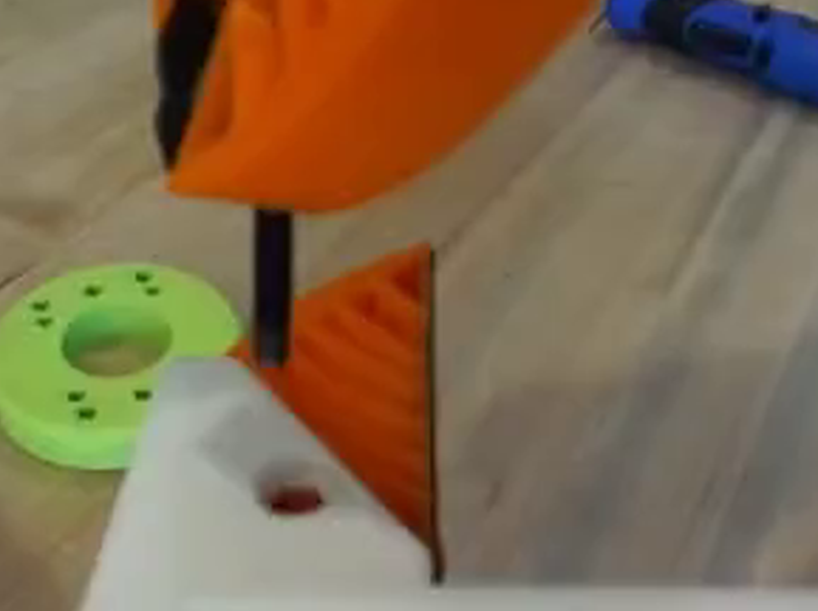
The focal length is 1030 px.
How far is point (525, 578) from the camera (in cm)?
32.6
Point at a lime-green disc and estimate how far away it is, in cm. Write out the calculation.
Location: (86, 343)
Edges: (17, 444), (171, 270)
Size in pixels = √((171 − 17)² + (444 − 270)²) = 232 px
True size ≈ 8.6 cm
Distance from the camera = focal length × true size ÷ size in pixels = 1030 × 8.6 ÷ 232 = 38.2 cm
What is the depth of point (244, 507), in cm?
10.4
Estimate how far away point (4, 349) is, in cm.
35.6
